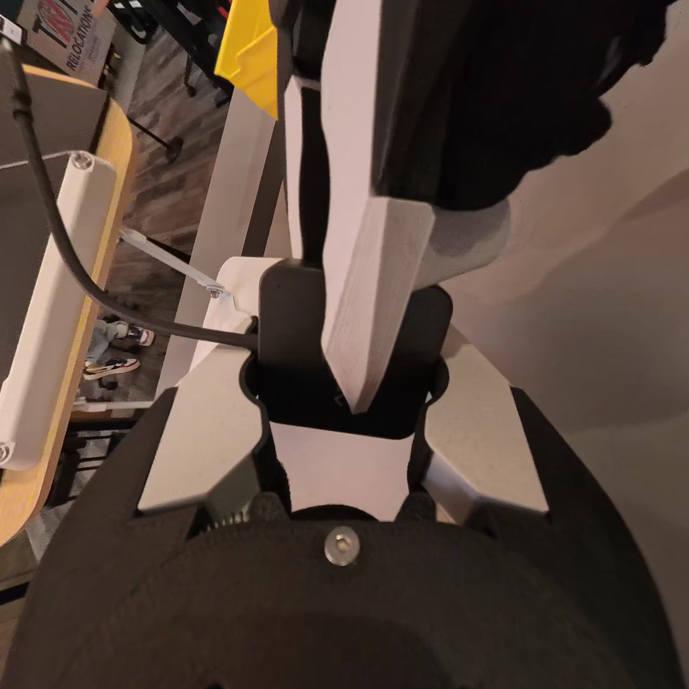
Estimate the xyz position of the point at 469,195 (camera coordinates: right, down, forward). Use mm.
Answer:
(30, -36, 69)

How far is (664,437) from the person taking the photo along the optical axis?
0.144 metres

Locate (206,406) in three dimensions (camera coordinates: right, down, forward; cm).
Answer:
(-3.9, 1.7, 8.1)

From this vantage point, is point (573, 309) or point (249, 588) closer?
point (249, 588)

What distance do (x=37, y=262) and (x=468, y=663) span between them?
0.953 feet

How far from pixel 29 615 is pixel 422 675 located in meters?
0.059

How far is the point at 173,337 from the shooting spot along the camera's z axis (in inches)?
17.58

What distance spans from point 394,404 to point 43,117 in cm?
31.5

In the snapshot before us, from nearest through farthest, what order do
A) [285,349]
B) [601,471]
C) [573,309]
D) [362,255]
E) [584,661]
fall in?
1. [584,661]
2. [362,255]
3. [285,349]
4. [601,471]
5. [573,309]

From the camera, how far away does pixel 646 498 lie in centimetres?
14.4

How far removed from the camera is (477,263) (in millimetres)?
85

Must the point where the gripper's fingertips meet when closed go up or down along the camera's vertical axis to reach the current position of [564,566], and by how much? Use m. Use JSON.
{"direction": "down", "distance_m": 0.054}

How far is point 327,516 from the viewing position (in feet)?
0.776

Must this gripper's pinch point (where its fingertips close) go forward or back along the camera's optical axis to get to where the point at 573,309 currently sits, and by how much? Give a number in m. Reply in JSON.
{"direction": "forward", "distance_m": 0.023}

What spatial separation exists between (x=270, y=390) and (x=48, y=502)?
204.3cm

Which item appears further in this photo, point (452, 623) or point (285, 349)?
point (285, 349)

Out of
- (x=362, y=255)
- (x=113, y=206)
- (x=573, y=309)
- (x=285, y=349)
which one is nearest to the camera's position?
(x=362, y=255)

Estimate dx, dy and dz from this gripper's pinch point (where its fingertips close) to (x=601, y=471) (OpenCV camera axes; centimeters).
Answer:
(13.8, 8.4, 0.3)

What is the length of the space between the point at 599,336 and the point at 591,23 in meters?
0.162

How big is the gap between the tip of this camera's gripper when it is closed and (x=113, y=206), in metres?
0.203

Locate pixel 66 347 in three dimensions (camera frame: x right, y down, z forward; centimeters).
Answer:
(-18.7, 0.2, 19.5)

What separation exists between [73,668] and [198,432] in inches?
1.62

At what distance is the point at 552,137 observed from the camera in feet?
0.214

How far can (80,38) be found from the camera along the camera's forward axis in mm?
3389

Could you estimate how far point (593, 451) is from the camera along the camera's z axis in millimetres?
158

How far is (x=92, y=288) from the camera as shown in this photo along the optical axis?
111mm

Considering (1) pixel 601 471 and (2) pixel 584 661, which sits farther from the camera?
(1) pixel 601 471
